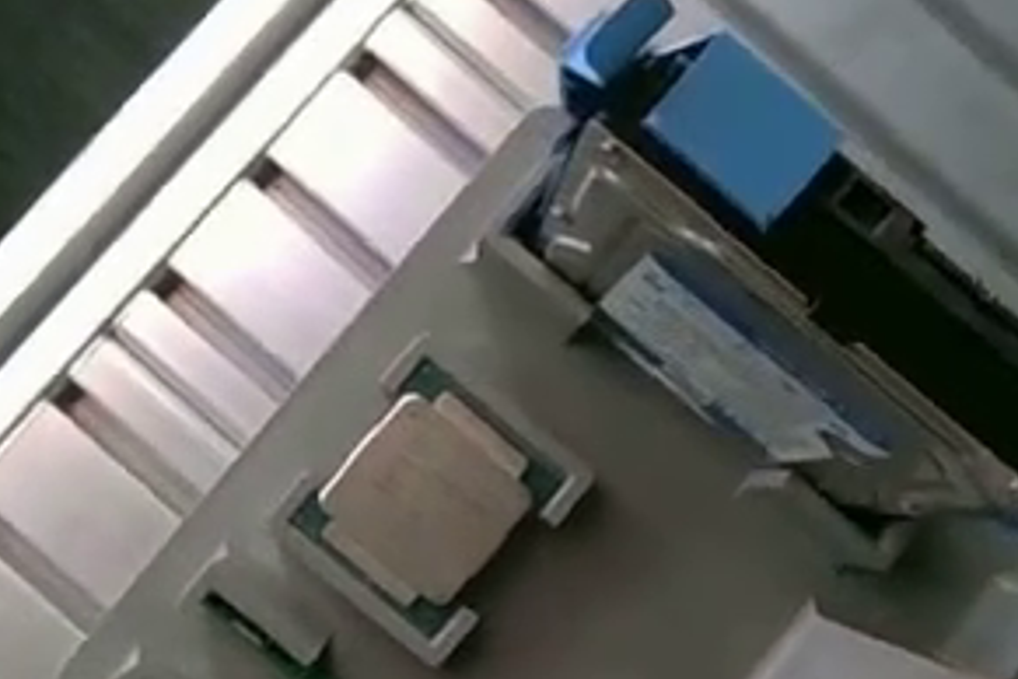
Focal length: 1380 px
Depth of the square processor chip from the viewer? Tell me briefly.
Depth: 0.350 m.
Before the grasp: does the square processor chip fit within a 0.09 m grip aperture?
Yes.
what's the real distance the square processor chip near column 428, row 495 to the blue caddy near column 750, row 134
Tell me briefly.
I get 0.159 m.
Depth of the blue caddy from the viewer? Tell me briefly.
Approximately 0.214 m.
